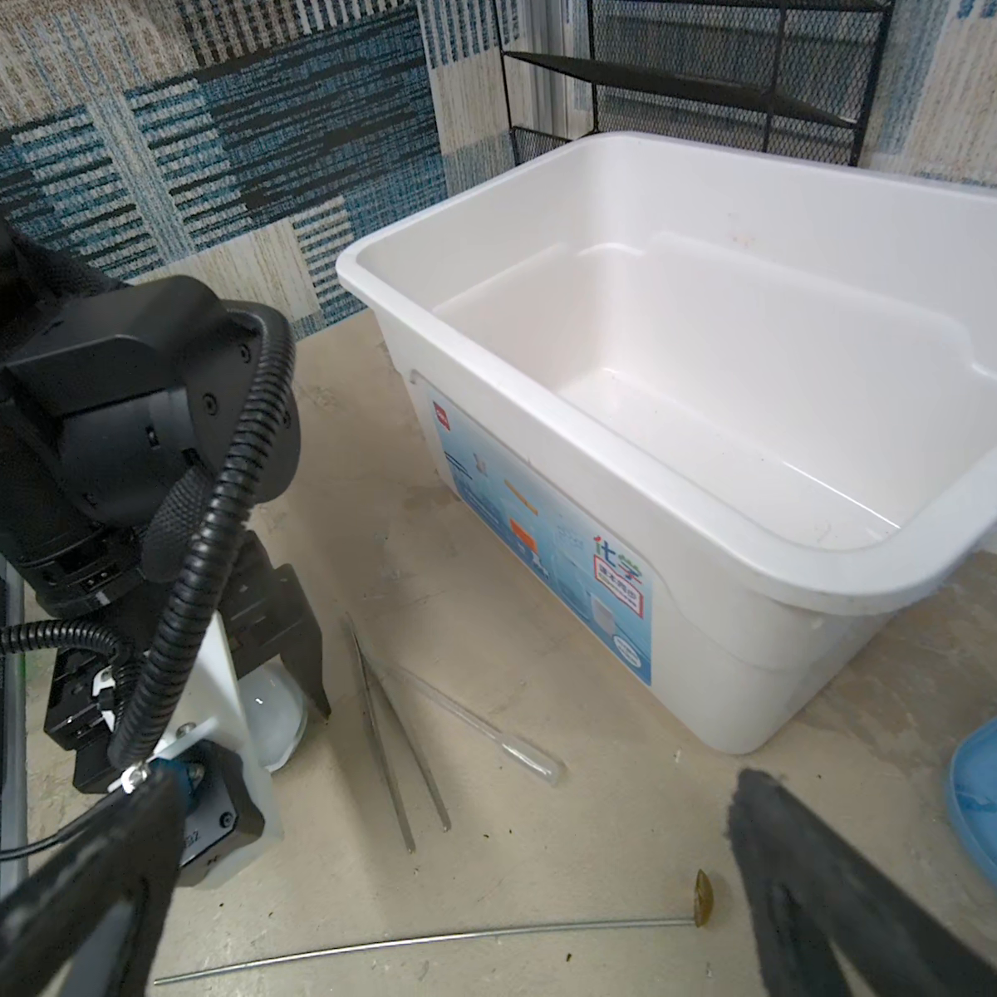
Poking the metal tweezers at (364, 670) so it drifts toward the thin metal rod at (636, 922): left or right side, as the camera sees it?
Answer: left
After an up-down flip of the picture, where would the thin metal rod at (636, 922) sit relative to the metal tweezers at (364, 670): left or right?
Answer: right
